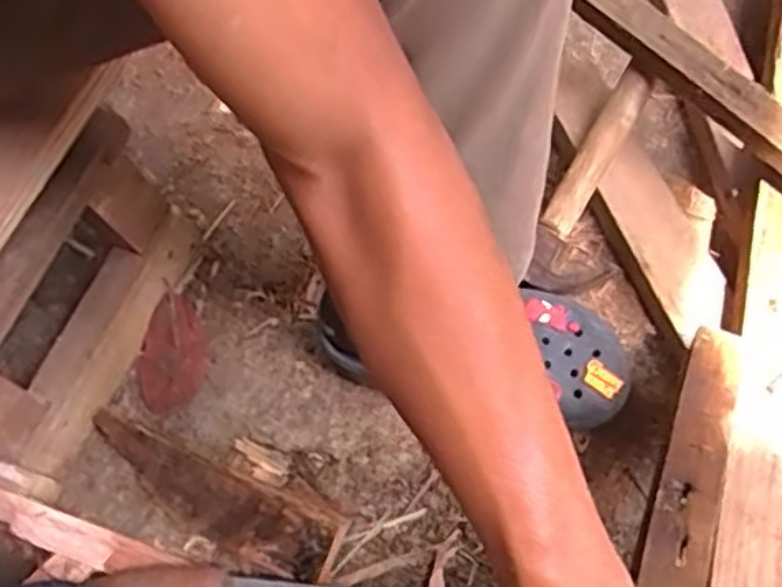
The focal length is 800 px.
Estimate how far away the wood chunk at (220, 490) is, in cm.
64.8
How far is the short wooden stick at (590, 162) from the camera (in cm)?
67.7
